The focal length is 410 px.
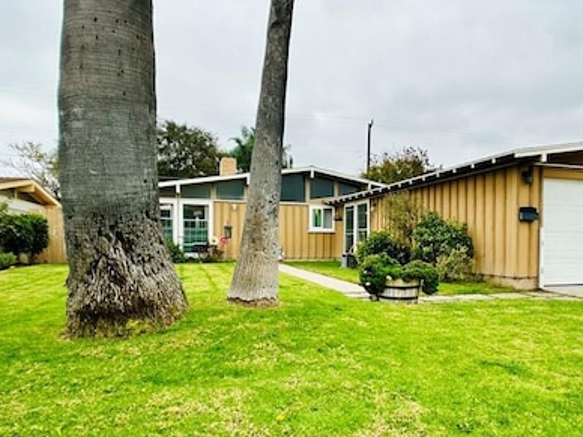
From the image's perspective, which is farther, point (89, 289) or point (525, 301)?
point (525, 301)

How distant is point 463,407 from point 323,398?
0.90m

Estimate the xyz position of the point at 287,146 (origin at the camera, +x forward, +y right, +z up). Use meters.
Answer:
(33.34, -0.05, 5.63)

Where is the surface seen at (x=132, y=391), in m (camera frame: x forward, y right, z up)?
(2.79, -1.04, -1.16)

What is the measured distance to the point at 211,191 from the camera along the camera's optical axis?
53.9 ft

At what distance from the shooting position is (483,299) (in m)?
6.60

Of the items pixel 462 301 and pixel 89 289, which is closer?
pixel 89 289

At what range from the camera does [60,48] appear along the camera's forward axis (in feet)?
13.5

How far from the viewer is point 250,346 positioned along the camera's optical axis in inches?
144

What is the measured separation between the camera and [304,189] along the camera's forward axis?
17.1 meters

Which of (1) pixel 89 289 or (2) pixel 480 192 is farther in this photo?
(2) pixel 480 192

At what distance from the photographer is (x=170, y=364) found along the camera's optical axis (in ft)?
10.6

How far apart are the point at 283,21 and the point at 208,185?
38.0 feet

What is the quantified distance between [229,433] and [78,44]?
3574 millimetres

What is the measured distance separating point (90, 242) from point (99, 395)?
1.55 meters

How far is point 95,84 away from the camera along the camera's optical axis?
13.0ft

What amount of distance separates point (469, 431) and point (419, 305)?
13.3 feet

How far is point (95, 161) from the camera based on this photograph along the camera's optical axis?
391 cm

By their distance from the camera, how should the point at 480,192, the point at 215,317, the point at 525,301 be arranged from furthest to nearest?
1. the point at 480,192
2. the point at 525,301
3. the point at 215,317

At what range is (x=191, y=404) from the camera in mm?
2559

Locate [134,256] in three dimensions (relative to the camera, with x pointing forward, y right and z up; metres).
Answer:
(3.97, -1.42, -0.37)

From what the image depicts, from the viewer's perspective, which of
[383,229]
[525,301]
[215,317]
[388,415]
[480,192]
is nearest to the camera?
[388,415]

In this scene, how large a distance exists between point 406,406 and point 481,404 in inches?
19.3
